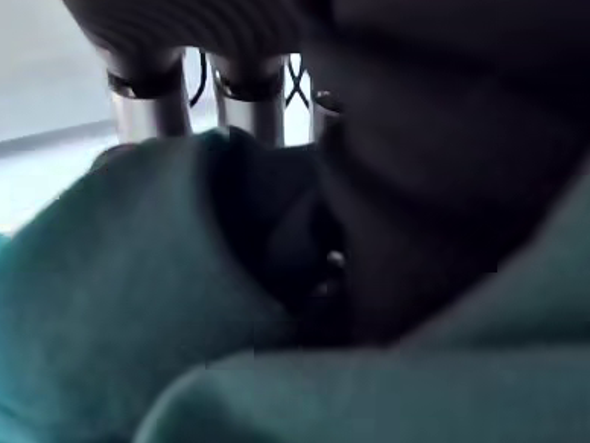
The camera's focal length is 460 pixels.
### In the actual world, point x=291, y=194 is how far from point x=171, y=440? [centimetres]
About 4.5 centimetres.

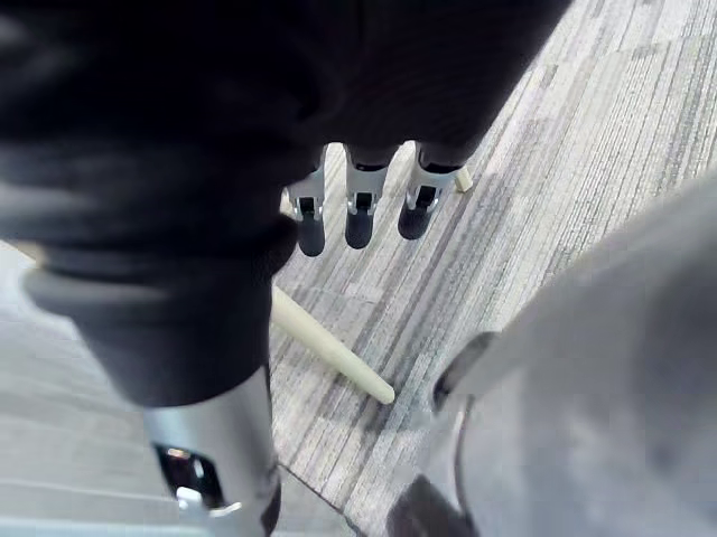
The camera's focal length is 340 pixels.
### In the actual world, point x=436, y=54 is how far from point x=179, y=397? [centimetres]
About 7.8 centimetres.

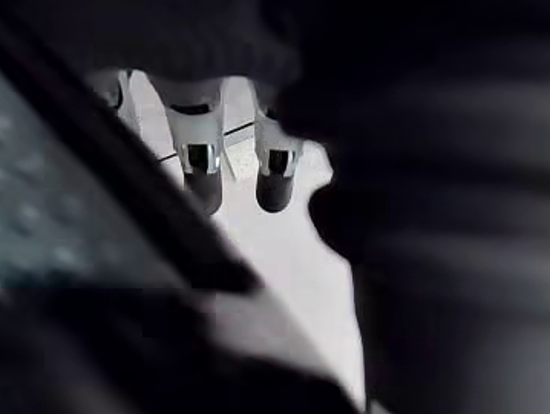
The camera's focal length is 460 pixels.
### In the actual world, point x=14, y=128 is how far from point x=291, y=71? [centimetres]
About 4.0 centimetres.

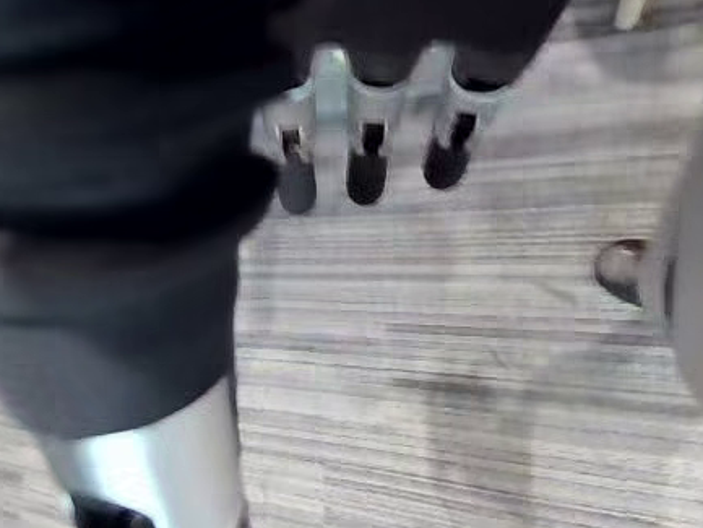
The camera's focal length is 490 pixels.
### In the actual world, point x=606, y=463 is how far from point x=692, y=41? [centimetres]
About 45.1 centimetres.

